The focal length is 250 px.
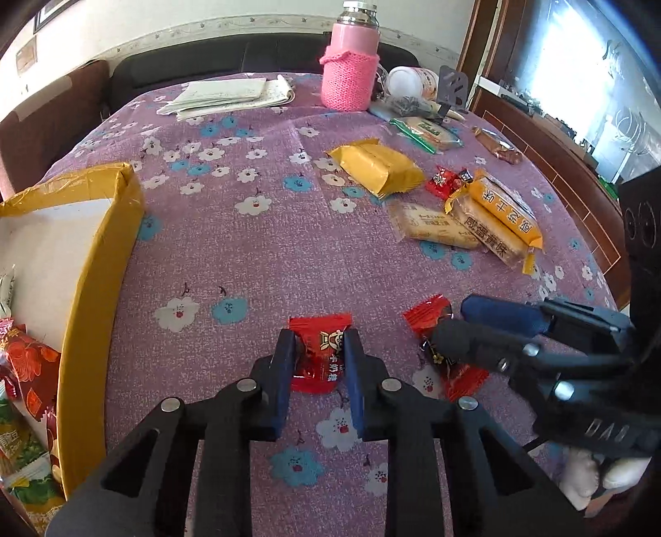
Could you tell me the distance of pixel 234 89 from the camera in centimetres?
34.7

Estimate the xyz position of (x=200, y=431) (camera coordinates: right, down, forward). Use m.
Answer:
(-0.037, 0.050, 0.062)

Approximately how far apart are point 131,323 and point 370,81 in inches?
15.55

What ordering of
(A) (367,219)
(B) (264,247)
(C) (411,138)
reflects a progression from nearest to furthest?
(B) (264,247)
(A) (367,219)
(C) (411,138)

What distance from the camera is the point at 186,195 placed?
0.597 feet

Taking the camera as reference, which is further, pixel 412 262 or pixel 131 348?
pixel 412 262

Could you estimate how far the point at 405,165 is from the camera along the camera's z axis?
19.3 centimetres

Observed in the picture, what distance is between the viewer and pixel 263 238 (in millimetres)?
165

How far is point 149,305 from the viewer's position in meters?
0.12

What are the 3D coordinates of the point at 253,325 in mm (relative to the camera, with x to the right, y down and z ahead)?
(-34, 29, 130)

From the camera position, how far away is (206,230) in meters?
0.16

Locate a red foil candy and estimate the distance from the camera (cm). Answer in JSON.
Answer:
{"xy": [320, 357], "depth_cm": 11.2}

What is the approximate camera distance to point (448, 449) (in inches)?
2.25

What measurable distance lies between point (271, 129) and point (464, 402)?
294 mm

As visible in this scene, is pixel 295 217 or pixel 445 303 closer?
pixel 445 303

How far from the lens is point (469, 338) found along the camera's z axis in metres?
0.09

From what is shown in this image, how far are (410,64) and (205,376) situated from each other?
5.379 ft

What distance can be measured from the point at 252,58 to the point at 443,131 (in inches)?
45.16
